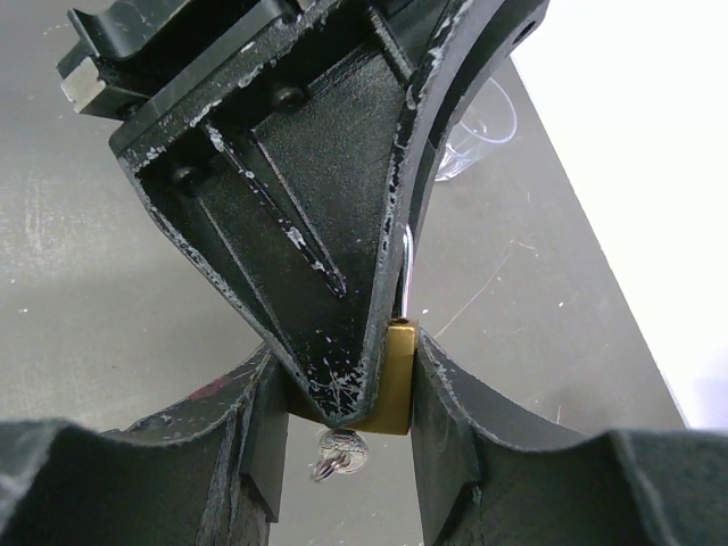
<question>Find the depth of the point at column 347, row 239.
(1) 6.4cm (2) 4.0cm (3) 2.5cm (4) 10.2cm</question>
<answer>4</answer>
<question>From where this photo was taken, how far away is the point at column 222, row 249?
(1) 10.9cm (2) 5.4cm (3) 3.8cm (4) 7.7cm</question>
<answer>1</answer>
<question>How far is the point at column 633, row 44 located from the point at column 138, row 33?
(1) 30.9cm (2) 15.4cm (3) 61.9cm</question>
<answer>3</answer>
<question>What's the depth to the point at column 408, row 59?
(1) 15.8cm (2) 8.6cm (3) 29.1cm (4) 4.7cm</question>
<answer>2</answer>
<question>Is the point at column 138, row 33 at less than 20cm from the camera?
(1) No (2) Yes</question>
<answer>2</answer>
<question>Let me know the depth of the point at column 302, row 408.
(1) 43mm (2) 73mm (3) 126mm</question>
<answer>3</answer>
